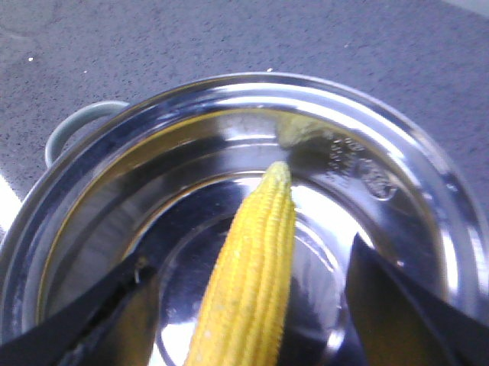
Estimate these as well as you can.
**How far ahead of the fingertips is the pot side handle at (76, 126), measured along the gripper's pointing direction? I need it in centimeters. Leave out the unit.**
15.6

**Is the gripper to the left of the pot side handle at (76, 126) in the image? (yes/no)**
no

**Is the yellow corn at (257, 266) on the gripper's line, within 3 cm? (yes/no)**
no

**in gripper frame, up/down to the pot side handle at (76, 126)? I need it in centimeters.**
1.0 up

**What's the approach-axis offset to the yellow corn at (257, 266) from the fingertips? I need it in centimeters. Leave out the unit.**
8.1

